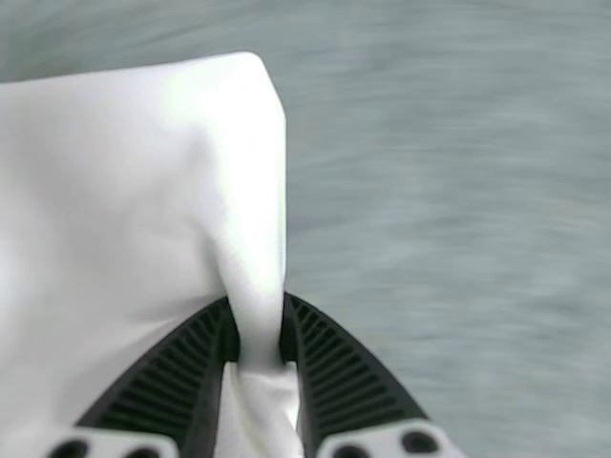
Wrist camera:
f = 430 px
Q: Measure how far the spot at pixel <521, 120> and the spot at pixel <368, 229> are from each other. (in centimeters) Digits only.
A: 6.3
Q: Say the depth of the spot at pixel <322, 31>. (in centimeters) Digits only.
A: 15.6
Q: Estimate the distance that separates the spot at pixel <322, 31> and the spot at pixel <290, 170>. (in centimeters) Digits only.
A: 5.1
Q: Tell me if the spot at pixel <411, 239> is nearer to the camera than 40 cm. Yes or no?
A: Yes.
